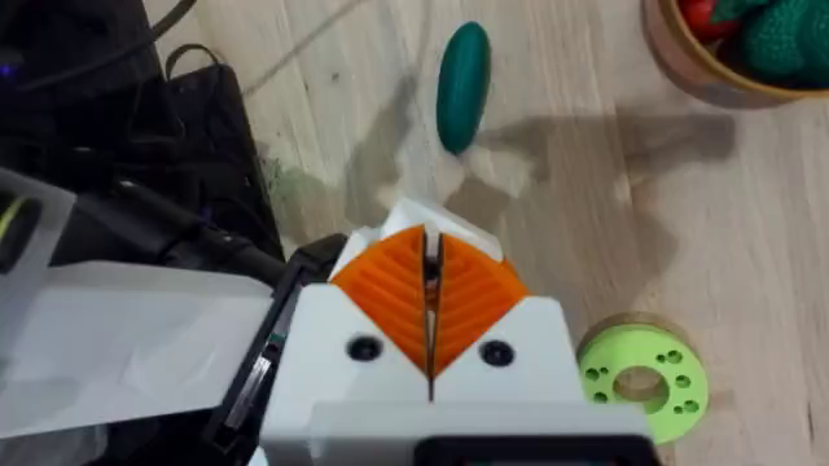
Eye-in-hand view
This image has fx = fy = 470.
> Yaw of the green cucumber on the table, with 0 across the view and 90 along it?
83 degrees.
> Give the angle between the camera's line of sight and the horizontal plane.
71 degrees.
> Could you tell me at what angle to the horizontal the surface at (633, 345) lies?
4 degrees.
